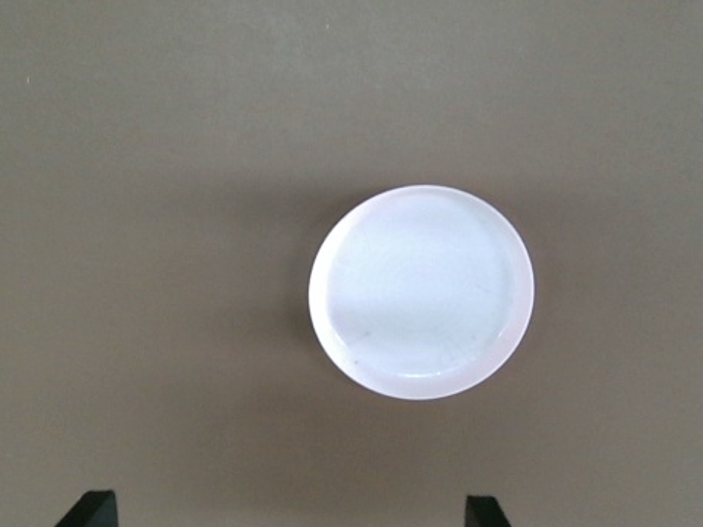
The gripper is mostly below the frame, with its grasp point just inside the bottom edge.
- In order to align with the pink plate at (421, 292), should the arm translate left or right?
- It's right for the pink plate at (421, 292).
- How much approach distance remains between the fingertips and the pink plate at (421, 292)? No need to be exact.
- About 0.35 m, forward only.
